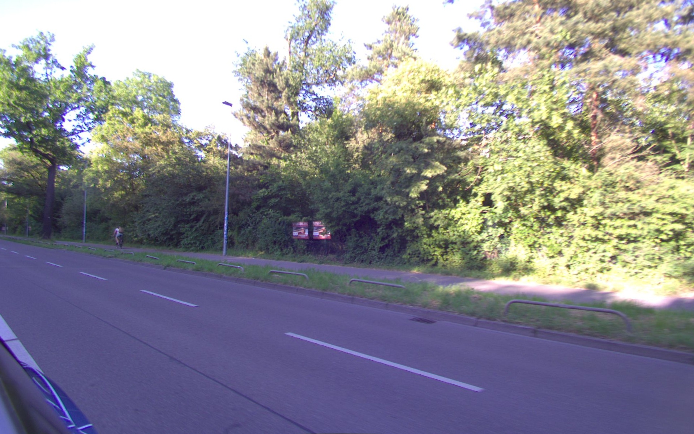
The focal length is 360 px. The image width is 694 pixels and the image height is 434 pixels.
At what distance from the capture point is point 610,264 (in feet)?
32.5

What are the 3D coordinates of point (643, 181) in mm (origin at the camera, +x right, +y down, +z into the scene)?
(8324, -912, 9946)

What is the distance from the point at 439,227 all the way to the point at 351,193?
427cm

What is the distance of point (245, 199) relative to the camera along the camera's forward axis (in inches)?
828

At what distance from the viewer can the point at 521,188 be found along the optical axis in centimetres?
1003

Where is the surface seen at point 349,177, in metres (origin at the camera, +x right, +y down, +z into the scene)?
(0.39, -1.92, 18.35)

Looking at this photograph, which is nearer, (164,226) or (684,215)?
(684,215)

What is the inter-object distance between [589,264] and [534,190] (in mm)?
2512

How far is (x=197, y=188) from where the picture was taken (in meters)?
24.6

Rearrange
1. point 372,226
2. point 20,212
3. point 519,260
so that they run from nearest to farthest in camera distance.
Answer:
point 519,260 → point 372,226 → point 20,212

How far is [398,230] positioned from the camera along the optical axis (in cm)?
1374

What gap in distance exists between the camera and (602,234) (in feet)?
32.5

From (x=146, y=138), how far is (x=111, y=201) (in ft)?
24.0

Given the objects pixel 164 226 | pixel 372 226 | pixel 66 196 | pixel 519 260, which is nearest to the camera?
pixel 519 260

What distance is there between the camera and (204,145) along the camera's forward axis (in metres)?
35.9

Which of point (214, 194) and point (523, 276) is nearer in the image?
point (523, 276)

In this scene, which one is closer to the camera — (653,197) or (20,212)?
(653,197)

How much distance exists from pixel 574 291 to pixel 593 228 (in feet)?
7.63

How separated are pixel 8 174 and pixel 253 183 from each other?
181ft

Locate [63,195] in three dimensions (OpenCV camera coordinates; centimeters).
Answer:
(-4070, -290, 5269)

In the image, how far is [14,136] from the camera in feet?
114

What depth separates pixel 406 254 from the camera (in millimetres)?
14242

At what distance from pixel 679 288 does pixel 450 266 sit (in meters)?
6.05
